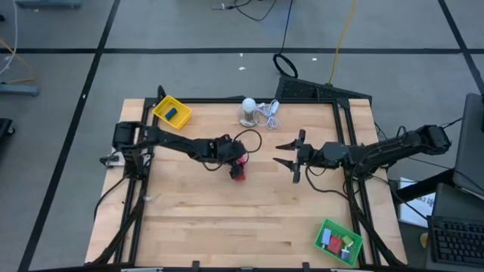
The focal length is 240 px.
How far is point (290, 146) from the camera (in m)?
0.820
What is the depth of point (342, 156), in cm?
70.4
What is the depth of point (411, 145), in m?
0.699
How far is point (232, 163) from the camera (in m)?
0.964
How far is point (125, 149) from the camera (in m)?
0.692
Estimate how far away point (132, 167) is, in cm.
88.6
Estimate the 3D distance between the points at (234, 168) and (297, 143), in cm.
27.4
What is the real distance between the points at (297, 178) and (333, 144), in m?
0.152
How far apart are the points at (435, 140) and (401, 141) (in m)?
0.098
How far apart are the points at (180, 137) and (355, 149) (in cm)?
56.5
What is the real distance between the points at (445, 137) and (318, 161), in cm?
36.7
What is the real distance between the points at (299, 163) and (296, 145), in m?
0.061
